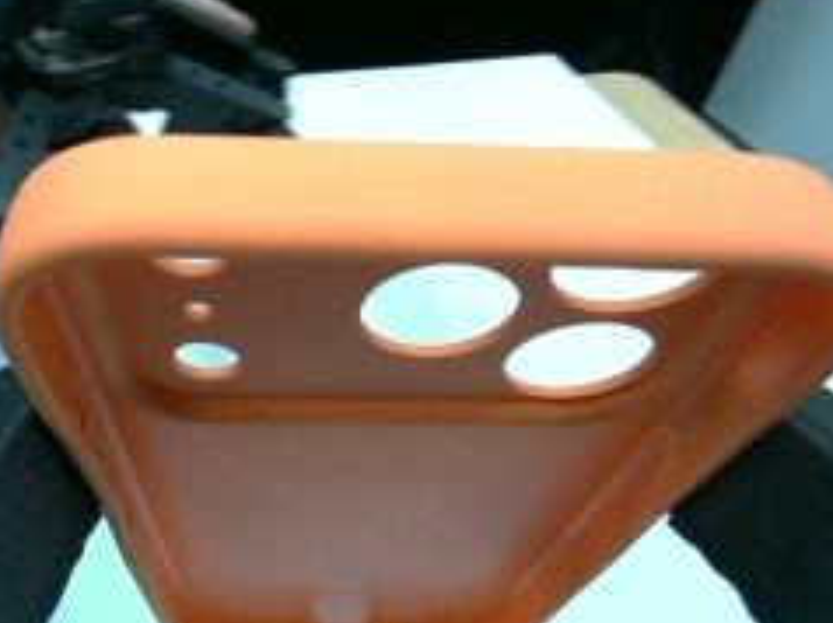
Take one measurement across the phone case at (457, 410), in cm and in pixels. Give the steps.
True size ≈ 6.9 cm
Edge pixels: (29, 396), (774, 421)
Size in pixels = √((774 − 29)² + (421 − 396)²) = 745 px
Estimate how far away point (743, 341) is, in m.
0.071
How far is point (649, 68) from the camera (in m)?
1.530
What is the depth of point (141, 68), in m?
0.256
